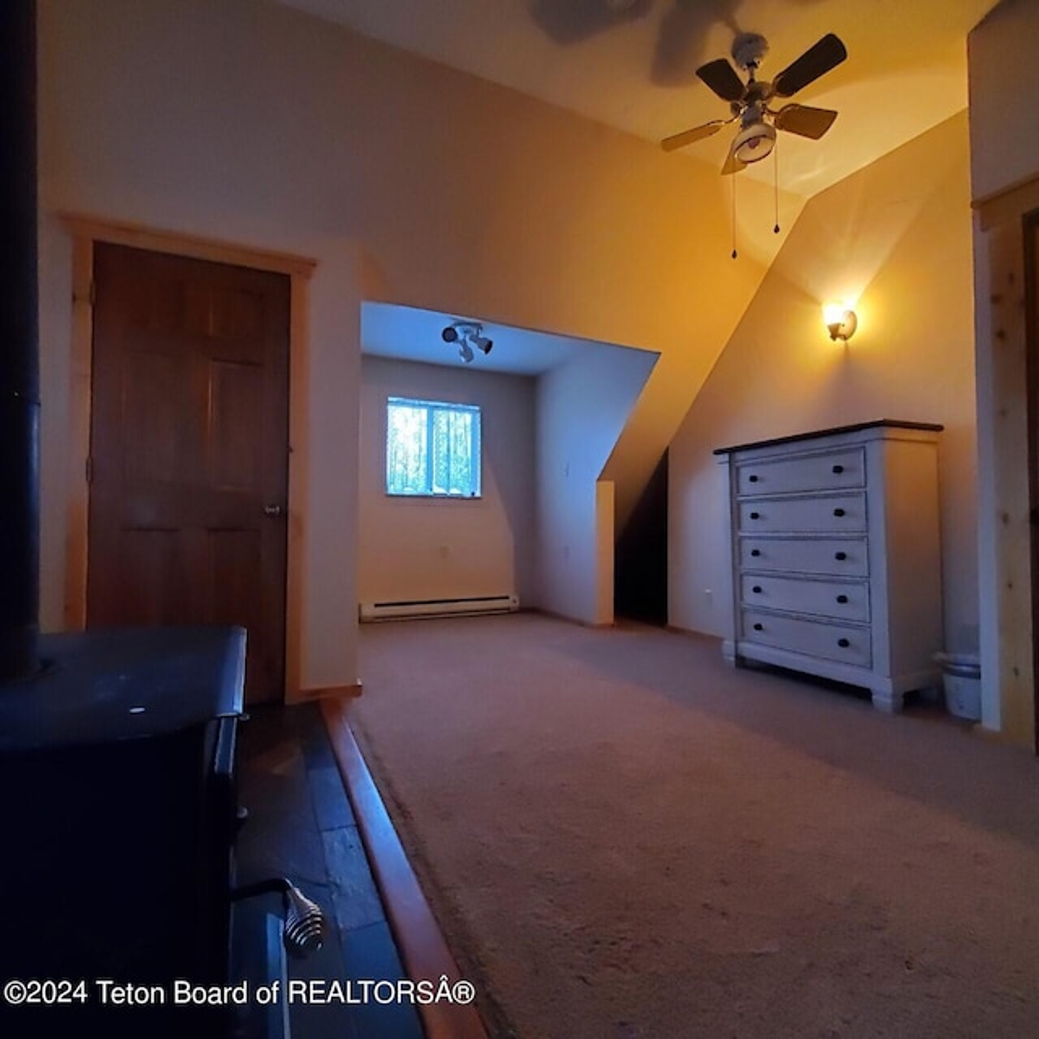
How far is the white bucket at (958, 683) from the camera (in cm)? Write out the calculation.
Opposite edges: (958, 653), (958, 719)
Real size ≈ 27.1 cm
Size in pixels = 719 − 653 = 66 px
Focal length ≈ 550 px
Distance from the camera = focal length × real size / size in pixels = 550 × 27.1 / 66 = 225.8 cm
